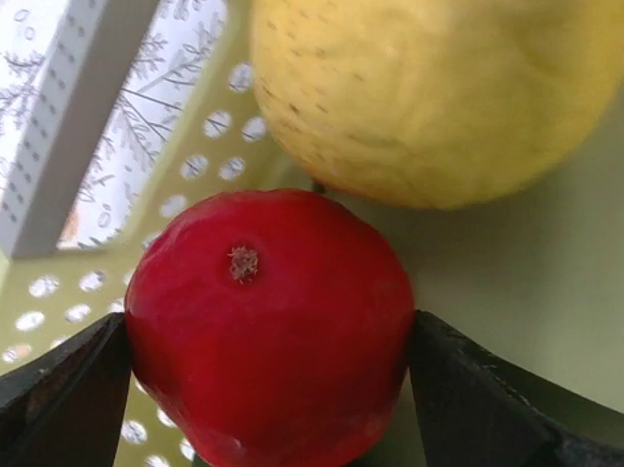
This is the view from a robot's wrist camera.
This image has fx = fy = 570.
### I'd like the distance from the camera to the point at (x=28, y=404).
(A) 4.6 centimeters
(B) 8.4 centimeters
B

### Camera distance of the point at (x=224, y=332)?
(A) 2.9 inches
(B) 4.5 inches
B

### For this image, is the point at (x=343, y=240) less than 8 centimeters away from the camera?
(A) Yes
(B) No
B

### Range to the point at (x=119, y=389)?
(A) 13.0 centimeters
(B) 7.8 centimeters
A

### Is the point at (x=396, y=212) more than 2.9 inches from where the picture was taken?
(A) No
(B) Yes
B

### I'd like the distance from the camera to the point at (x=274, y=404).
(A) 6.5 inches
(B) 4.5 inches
B

